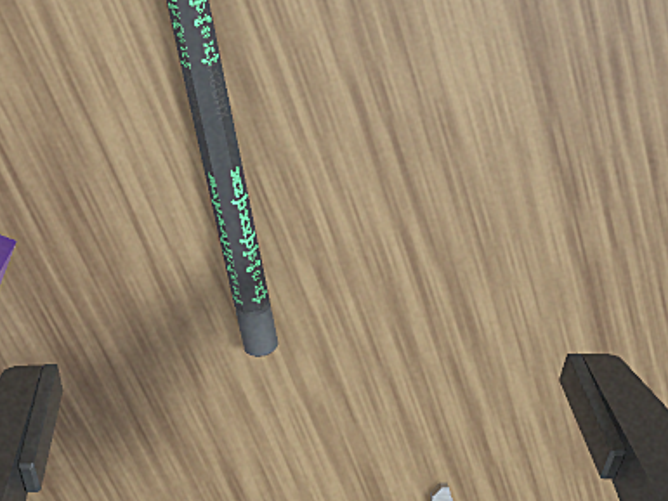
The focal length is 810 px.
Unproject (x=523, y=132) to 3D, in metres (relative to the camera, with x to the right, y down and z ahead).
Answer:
(0.047, -0.030, 0.206)

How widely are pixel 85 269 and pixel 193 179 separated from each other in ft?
0.124

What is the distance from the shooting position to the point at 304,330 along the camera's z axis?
0.732ft

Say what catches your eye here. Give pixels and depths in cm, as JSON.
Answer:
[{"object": "pencil", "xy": [202, 71], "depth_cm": 18.0}]

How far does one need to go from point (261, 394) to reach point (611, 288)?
0.100 metres

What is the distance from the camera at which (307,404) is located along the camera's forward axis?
0.767 ft

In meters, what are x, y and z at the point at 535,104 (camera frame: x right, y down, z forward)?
(0.049, -0.036, 0.204)

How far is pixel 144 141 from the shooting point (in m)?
0.194

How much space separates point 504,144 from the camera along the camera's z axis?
20.7 centimetres

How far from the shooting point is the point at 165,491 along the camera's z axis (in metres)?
0.241

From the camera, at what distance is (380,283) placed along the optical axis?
0.220 m

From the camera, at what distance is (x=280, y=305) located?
0.219 m

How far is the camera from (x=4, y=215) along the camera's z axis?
0.649 feet

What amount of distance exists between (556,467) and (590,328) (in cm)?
4.8
